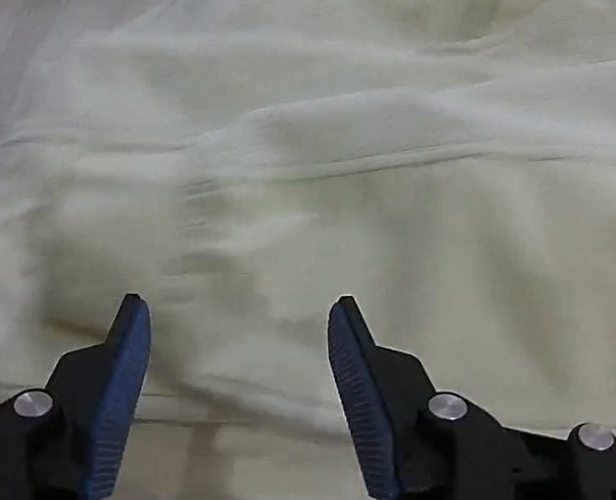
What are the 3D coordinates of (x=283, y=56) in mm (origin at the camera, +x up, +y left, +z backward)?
(123, 14, -312)

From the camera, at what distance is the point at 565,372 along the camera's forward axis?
0.250 meters

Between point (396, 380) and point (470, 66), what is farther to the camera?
point (470, 66)

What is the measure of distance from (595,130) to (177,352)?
281 millimetres

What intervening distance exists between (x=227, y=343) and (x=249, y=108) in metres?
0.144

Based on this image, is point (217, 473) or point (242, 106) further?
point (242, 106)

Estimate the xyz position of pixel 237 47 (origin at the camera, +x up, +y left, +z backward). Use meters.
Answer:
(0.135, 0.046, -0.322)

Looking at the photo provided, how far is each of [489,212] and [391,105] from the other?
0.283 ft

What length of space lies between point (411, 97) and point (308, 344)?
6.16 inches

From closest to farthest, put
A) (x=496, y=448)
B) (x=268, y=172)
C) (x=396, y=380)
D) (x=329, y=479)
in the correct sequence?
(x=496, y=448) < (x=396, y=380) < (x=329, y=479) < (x=268, y=172)

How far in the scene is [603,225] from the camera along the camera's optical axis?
0.876ft

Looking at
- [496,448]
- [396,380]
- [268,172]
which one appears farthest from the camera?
[268,172]

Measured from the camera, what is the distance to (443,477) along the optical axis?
0.247 feet

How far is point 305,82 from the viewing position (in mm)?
307

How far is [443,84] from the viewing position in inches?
11.81

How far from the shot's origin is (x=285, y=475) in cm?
25.8

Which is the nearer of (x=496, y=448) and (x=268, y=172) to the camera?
(x=496, y=448)

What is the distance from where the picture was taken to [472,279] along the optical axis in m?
0.271

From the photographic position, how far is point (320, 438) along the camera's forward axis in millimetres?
260

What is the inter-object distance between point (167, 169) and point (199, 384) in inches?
5.27

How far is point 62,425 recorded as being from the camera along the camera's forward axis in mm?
79

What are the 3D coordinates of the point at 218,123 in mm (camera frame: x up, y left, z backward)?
(80, 56, -314)

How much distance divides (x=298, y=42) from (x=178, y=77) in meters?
0.089
